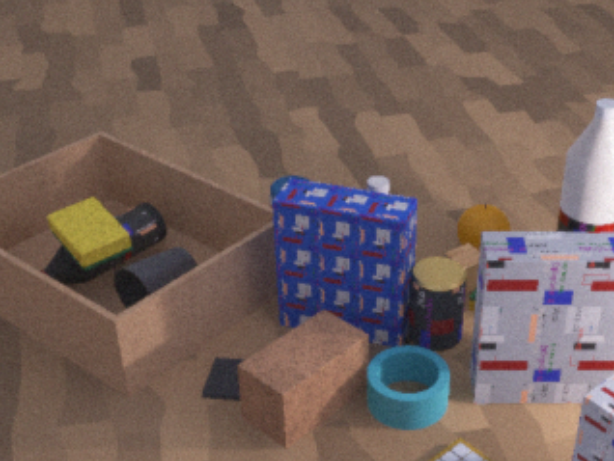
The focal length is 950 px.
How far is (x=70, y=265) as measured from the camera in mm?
1377

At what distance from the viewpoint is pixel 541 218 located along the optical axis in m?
1.533

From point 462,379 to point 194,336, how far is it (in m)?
0.355

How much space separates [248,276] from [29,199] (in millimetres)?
396

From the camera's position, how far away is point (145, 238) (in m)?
1.450

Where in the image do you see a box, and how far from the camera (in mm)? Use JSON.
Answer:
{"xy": [549, 315], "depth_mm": 1096}

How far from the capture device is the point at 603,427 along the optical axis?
3.091ft

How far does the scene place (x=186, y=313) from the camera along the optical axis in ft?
4.085

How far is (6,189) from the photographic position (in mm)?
1461

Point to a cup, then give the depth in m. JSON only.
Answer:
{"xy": [151, 274], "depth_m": 1.306}

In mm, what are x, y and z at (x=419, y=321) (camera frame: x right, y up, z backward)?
(148, -119, -1244)

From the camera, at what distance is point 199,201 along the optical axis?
145.2 centimetres

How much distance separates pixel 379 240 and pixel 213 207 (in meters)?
0.336

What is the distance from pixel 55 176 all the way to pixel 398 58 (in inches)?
34.26

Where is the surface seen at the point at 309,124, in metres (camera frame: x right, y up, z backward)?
(0.007, 0.203, -1.834)

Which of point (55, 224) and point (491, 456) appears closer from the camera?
point (491, 456)

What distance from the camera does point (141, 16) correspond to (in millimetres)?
2320
